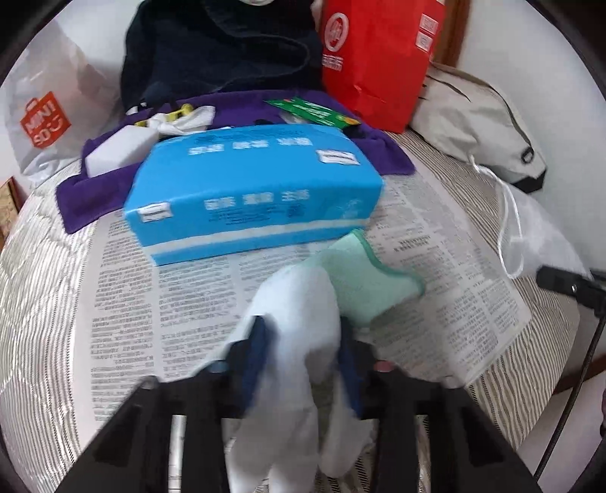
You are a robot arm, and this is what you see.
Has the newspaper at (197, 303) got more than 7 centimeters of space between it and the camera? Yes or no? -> Yes
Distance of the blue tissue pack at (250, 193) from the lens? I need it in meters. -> 0.118 meters.
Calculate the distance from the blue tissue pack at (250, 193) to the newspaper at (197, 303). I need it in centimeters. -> About 7.6 centimeters apart.
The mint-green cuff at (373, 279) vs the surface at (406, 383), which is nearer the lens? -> It looks like the surface at (406, 383) is nearer.
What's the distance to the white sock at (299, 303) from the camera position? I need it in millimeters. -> Roughly 104 millimeters from the viewpoint.
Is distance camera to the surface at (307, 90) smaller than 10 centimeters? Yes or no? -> No
